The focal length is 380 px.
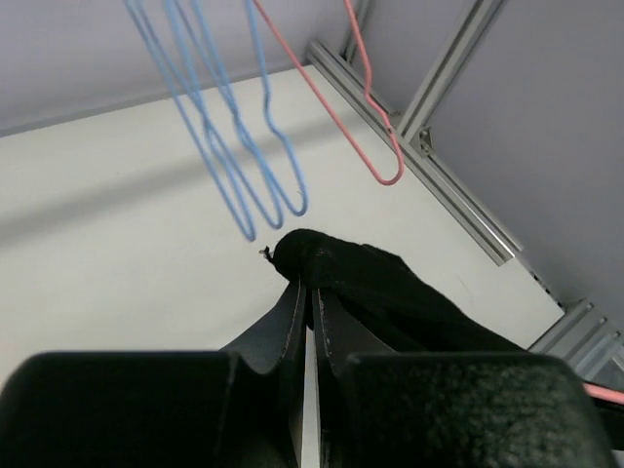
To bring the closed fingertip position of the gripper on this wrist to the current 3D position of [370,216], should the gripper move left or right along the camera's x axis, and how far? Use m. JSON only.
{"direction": "right", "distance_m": 0.100}

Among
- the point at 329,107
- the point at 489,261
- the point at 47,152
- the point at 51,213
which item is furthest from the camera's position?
the point at 329,107

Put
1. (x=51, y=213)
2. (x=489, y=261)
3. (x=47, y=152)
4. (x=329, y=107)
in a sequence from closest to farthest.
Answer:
(x=51, y=213)
(x=47, y=152)
(x=489, y=261)
(x=329, y=107)

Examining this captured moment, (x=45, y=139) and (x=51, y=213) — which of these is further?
(x=45, y=139)

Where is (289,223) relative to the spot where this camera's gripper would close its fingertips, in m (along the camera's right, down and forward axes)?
(-0.039, -0.044, 0.475)

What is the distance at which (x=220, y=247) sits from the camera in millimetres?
575

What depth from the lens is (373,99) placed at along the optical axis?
795mm

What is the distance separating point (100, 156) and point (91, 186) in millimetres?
61

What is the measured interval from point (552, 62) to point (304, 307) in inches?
25.47

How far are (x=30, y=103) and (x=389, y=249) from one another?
2.037 ft

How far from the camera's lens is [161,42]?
0.637 metres

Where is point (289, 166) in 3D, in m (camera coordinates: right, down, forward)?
(-0.045, -0.131, 0.681)

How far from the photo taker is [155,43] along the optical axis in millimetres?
613

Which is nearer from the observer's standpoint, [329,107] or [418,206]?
[418,206]

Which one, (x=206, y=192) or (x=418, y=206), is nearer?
(x=206, y=192)

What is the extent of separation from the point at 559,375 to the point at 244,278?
1.778 ft

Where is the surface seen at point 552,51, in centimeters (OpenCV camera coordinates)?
(35.4, -28.0, 56.2)

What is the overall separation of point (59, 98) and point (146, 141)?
150 millimetres

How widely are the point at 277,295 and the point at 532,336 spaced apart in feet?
1.384

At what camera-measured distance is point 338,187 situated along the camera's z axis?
0.685 meters

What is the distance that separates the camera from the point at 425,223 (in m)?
0.688

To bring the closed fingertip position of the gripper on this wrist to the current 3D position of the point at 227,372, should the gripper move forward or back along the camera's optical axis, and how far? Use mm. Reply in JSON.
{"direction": "back", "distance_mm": 116}

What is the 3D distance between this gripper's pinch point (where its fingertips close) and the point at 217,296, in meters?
0.414

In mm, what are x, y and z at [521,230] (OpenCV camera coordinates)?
(396, -18, 727)

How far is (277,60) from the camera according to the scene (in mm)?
814

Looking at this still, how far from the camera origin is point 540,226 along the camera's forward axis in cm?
69.2

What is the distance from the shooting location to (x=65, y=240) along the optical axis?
527 mm
